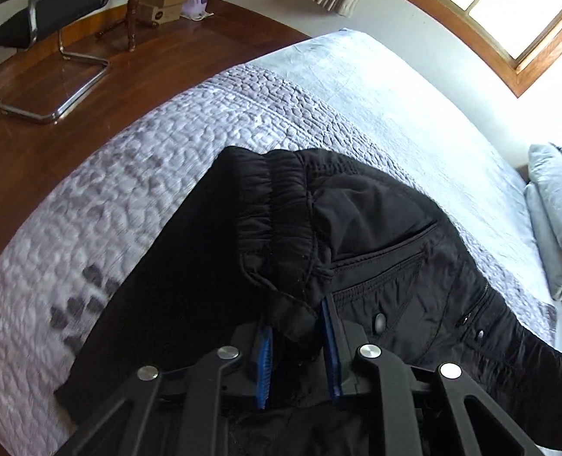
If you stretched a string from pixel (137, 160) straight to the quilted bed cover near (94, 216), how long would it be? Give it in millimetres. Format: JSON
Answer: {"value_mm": 97}
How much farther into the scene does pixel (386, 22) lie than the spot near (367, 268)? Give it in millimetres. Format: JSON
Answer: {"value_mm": 1112}
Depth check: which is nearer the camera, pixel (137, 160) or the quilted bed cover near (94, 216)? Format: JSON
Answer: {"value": "quilted bed cover near (94, 216)"}
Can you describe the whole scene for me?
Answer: A black garment with stitched seams and metal snaps lies bunched up on a pale, textured cover, with dark gripper fingers reaching in from the bottom of the view. Behind it are a dark reddish-brown wood floor, part of a black chair with a shiny metal frame, and a wood-framed window on a light wall.
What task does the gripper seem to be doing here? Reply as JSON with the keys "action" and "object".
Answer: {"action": "handling or folding", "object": "black garment"}
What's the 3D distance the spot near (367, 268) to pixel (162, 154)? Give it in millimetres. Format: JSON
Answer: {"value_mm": 296}
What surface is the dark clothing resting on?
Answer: It is resting on what looks like a bed with a pale, quilted cover.
